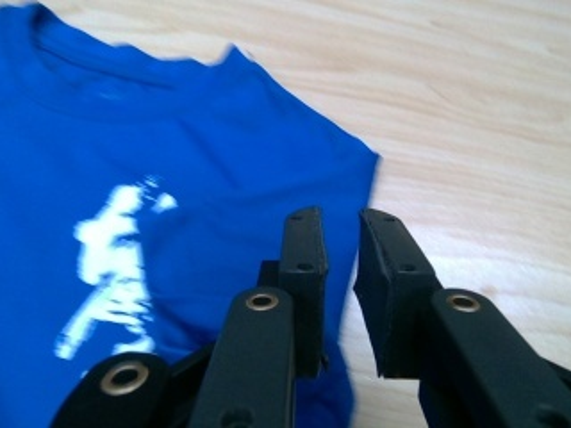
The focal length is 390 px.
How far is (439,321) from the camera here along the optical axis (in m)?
0.065

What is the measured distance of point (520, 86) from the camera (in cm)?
22.0

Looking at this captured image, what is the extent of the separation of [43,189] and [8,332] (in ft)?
0.208

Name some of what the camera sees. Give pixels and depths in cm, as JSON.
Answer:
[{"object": "shirt", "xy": [107, 161], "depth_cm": 18.8}]

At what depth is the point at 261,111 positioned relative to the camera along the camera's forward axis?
7.97 inches

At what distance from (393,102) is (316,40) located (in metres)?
0.066

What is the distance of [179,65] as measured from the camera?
0.726ft

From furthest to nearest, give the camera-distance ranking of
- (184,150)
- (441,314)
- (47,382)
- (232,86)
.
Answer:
1. (232,86)
2. (184,150)
3. (47,382)
4. (441,314)

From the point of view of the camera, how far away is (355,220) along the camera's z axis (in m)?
0.173

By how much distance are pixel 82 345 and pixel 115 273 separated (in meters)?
0.029

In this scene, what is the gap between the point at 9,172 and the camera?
0.185 m

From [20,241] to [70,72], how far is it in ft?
0.337

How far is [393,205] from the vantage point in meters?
0.179

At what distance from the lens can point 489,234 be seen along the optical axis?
0.172 meters

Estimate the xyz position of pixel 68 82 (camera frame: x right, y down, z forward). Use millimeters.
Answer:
(-117, -71, 214)

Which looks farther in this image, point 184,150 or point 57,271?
point 184,150

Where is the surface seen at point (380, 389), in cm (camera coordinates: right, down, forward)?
(3.5, 6.5, 14.1)

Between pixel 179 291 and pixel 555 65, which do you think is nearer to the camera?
pixel 179 291
